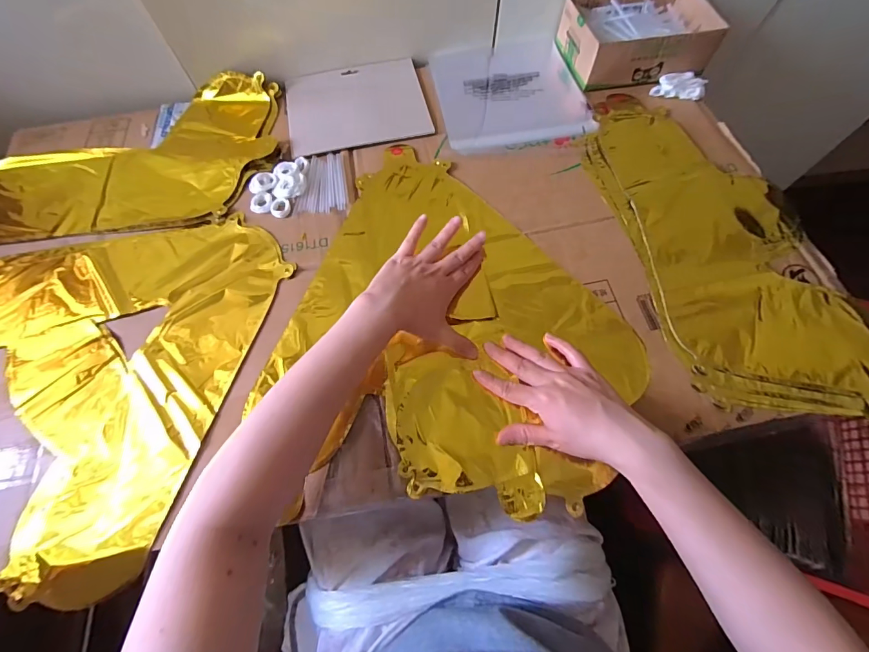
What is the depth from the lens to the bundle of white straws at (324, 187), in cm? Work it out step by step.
Edge pixels: (321, 155), (321, 213)
Actual size across the line of sight ≈ 7.3 cm
Size in the image = 213 - 155 = 58 px
Focal length ≈ 410 px
Distance = focal length × actual size / size in the image = 410 × 7.3 / 58 = 51.6 cm
